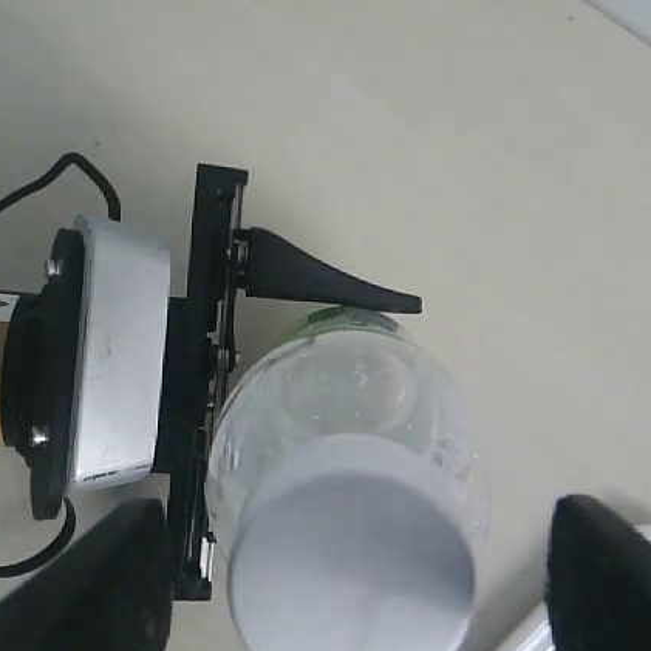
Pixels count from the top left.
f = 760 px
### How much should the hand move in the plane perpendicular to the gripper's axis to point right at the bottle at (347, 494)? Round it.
Correction is 0 centimetres left and 1 centimetre up.

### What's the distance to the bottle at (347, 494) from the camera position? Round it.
12 centimetres from the camera.

